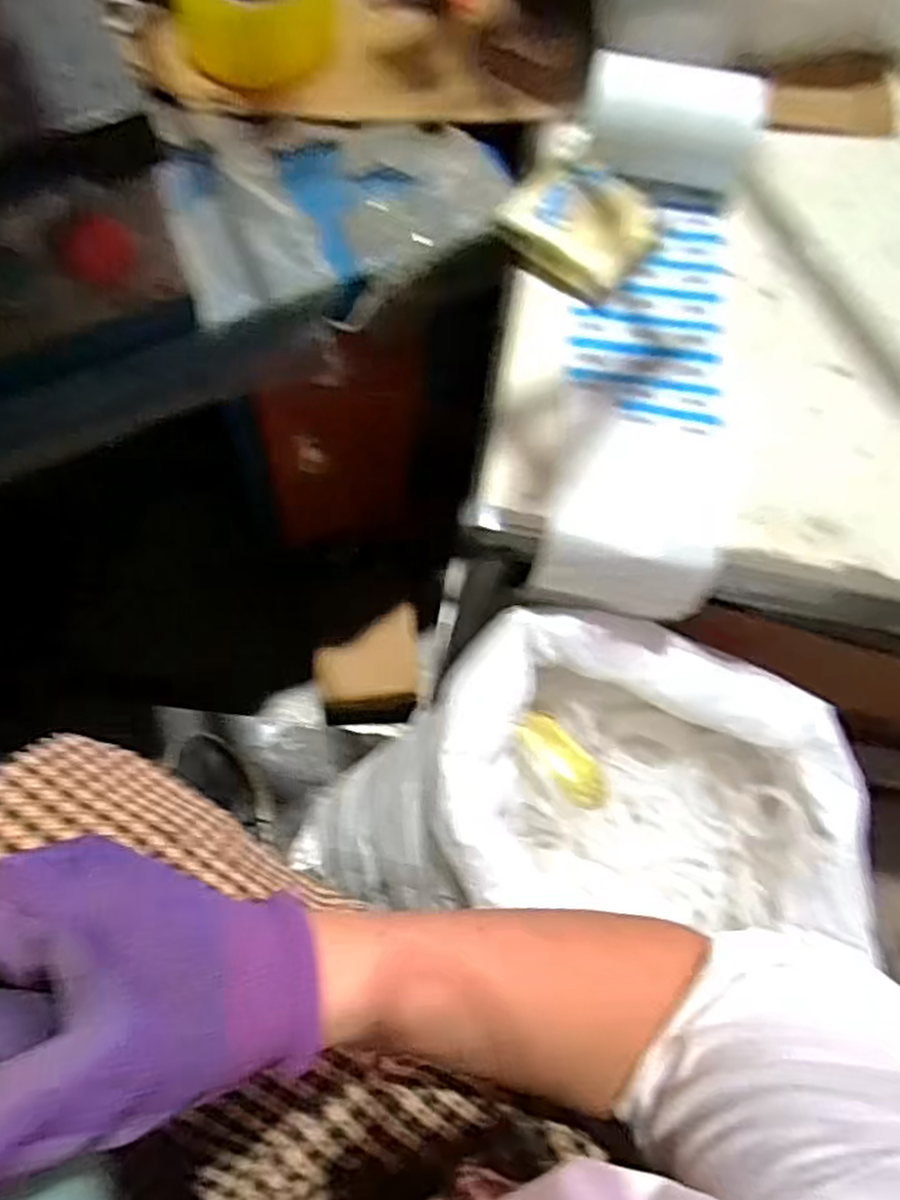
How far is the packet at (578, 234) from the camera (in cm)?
55.2
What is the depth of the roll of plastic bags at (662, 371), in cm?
52.7
